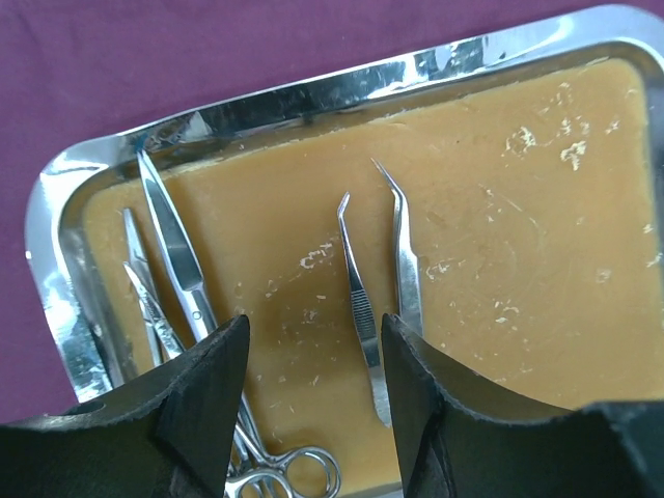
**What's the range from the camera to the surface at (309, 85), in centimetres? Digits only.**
14.3

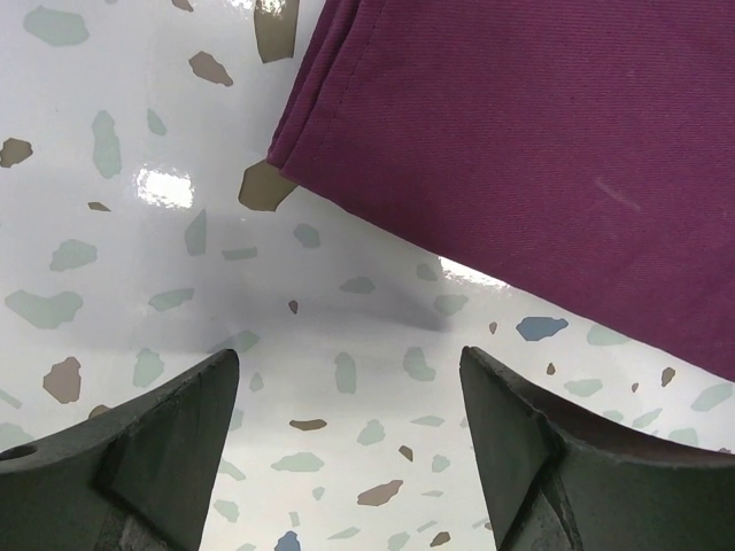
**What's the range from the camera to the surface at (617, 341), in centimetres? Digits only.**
17.4

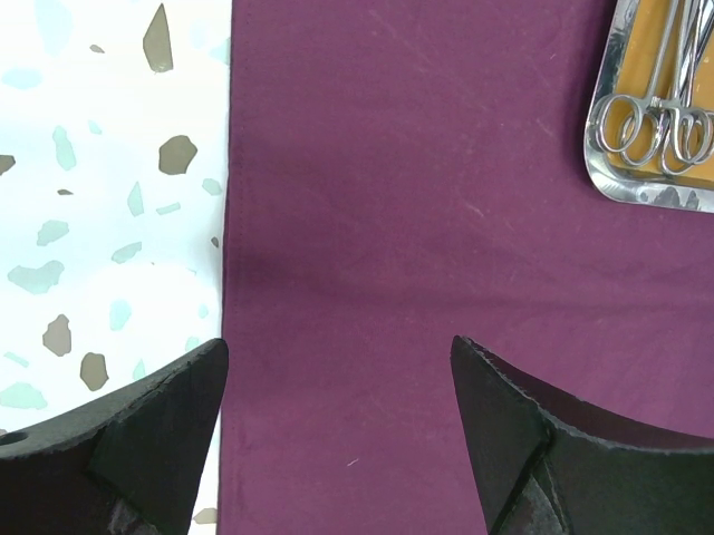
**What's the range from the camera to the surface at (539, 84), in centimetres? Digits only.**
21.5

